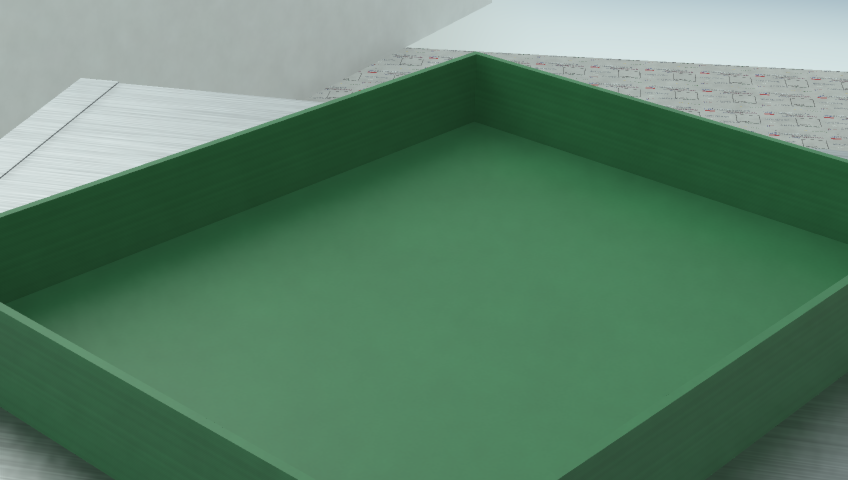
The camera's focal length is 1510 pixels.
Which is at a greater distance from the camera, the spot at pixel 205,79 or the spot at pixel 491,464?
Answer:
spot at pixel 205,79
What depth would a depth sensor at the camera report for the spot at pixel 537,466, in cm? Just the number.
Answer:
33.4
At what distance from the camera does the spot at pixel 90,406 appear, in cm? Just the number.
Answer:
32.9
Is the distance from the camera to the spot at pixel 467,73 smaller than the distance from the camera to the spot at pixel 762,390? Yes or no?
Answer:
No.
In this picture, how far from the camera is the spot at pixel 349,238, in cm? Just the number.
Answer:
44.0
